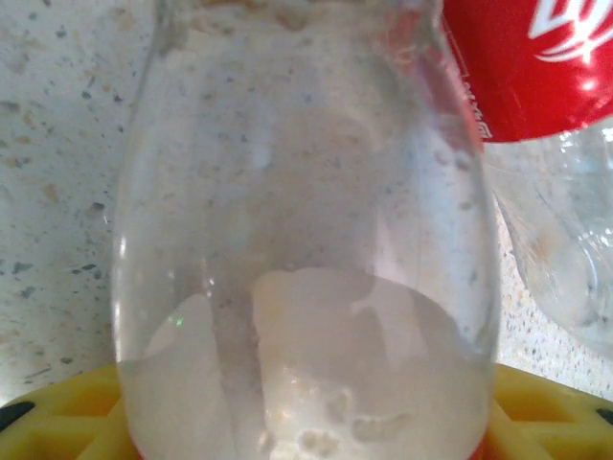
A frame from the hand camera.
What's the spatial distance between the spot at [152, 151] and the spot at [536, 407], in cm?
9.0cm
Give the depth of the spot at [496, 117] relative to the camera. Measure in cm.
8.8cm
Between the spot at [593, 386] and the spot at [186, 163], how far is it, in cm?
28.0cm
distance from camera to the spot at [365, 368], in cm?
6.2cm
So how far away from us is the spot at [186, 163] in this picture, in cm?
8.4cm
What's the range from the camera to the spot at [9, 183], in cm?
7.1cm
